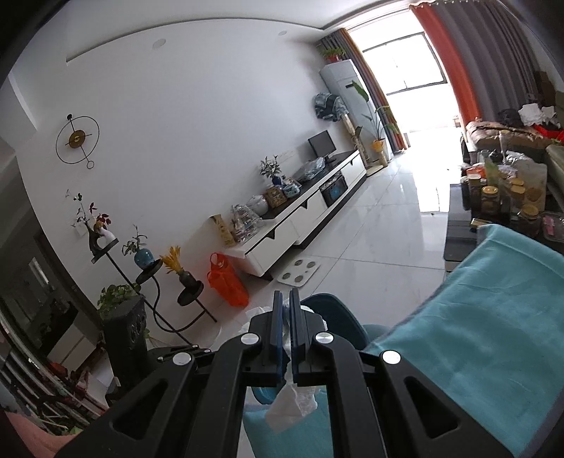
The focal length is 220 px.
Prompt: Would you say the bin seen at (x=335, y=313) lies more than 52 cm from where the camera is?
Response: no

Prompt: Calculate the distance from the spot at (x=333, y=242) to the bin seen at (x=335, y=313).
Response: approx. 141 cm

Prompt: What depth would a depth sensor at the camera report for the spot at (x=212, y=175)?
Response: approx. 170 cm

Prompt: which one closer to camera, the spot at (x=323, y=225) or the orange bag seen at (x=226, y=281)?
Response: the orange bag seen at (x=226, y=281)

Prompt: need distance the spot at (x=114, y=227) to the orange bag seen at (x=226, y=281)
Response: approx. 96 cm

